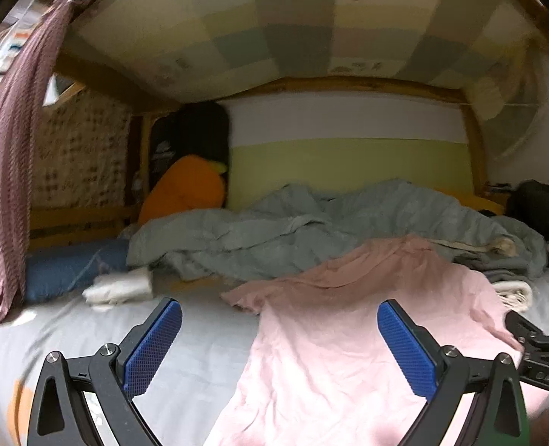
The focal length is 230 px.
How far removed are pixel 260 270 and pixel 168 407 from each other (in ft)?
1.664

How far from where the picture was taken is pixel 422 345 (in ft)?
0.209

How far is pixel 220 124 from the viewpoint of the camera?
45.36 inches

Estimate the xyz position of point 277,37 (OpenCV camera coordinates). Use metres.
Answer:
(0.008, -0.676, 0.643)

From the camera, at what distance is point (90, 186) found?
2.773 ft

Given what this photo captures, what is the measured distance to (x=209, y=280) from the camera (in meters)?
0.650

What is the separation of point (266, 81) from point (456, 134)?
114.9cm

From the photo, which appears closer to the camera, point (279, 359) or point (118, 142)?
point (279, 359)

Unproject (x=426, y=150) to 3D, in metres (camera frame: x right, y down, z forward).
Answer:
(0.844, -0.414, 1.050)

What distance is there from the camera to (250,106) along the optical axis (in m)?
1.169

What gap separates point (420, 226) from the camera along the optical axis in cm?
69.0

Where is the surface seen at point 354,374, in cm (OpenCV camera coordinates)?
(9.4, 17.9, 22.0)

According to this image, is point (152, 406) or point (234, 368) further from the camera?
point (234, 368)

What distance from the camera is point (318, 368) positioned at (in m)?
0.243

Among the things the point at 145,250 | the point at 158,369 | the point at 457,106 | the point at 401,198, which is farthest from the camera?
the point at 457,106

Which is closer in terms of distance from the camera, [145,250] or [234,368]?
[234,368]

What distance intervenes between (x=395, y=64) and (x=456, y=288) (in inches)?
38.34

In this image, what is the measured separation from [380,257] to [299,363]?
38.7 cm

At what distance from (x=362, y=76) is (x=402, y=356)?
1320 millimetres

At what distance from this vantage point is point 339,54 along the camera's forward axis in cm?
74.7

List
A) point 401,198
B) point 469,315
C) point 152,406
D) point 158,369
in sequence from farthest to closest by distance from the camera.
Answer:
point 401,198
point 469,315
point 158,369
point 152,406

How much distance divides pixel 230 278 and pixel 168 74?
2.872 feet

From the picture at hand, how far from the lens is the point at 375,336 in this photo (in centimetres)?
29.8
